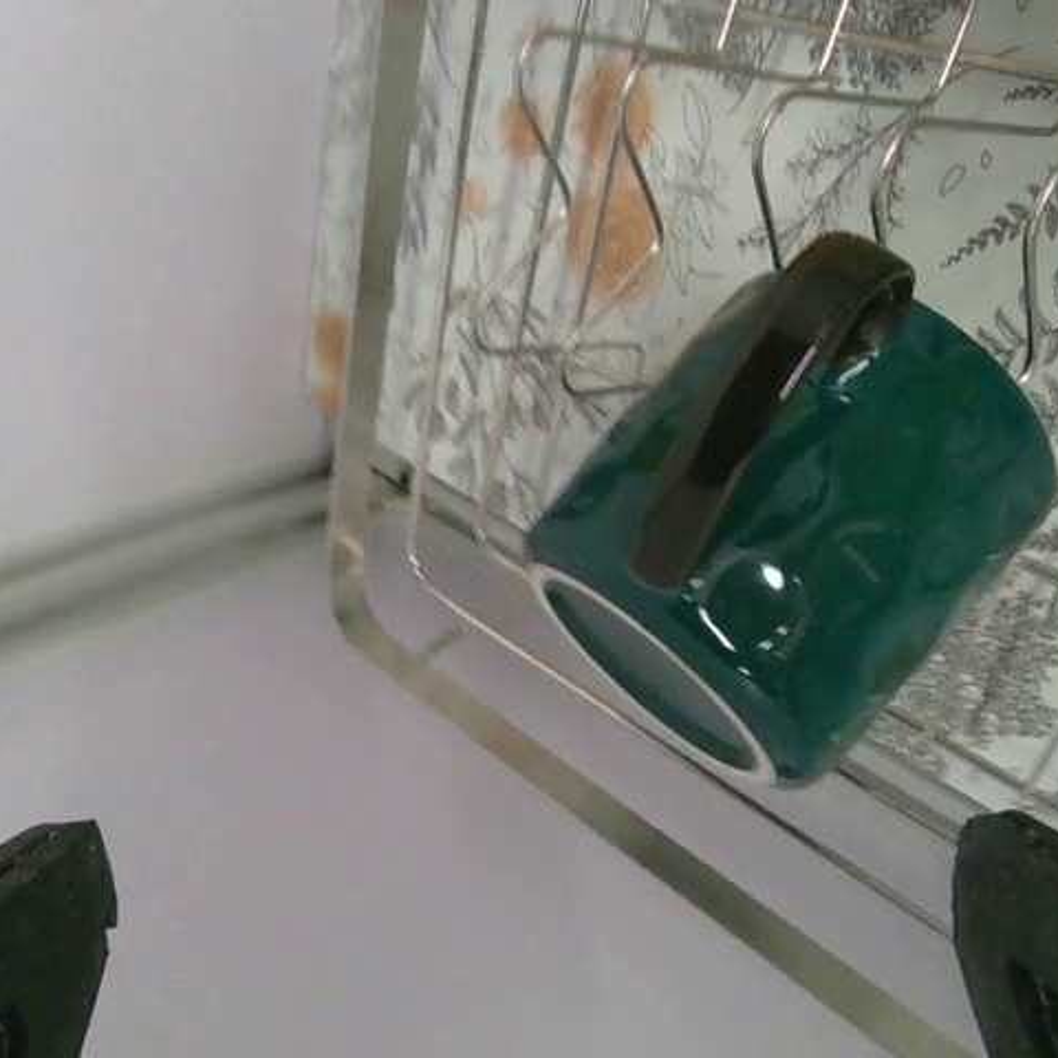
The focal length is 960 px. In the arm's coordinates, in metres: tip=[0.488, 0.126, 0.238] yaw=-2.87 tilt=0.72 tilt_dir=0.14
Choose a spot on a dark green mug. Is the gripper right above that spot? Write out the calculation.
Dark green mug: at (792, 541)
Going straight down, the gripper lands at: (961, 526)
Gap right in the image ≈ -0.021 m
Gap up in the image ≈ 0.001 m
Image right, in the arm's axes = (cos(yaw), sin(yaw)) = (cos(-2.87), sin(-2.87)) = (-0.963, -0.268)
Image up, in the arm's axes = (-sin(yaw), cos(yaw)) = (0.268, -0.963)
Move = gap right × image right + gap up × image up = -0.021 × (-0.963, -0.268) + 0.001 × (0.268, -0.963) = (0.020, 0.005) m
Target = tip + move = (0.488, 0.126) + (0.020, 0.005) = (0.508, 0.131) m
Length of the move = √(0.020² + 0.005²) = 0.021 m
Lined up (within 0.02 m)? 0.021 ≥ 0.02, so no
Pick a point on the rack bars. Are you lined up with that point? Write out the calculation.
Rack bars: at (631, 818)
Going straight down, the gripper lands at: (961, 526)
Gap right in the image ≈ -0.107 m
Gap up in the image ≈ -0.149 m
Image right, in the arm's axes = (cos(yaw), sin(yaw)) = (cos(-2.87), sin(-2.87)) = (-0.963, -0.268)
Image up, in the arm's axes = (-sin(yaw), cos(yaw)) = (0.268, -0.963)
Move = gap right × image right + gap up × image up = -0.107 × (-0.963, -0.268) + (-0.149) × (0.268, -0.963) = (0.063, 0.172) m
Target = tip + move = (0.488, 0.126) + (0.063, 0.172) = (0.551, 0.298) m
Length of the move = √(0.063² + 0.172²) = 0.183 m
Lined up (within 0.02 m)? 0.183 ≥ 0.02, so no
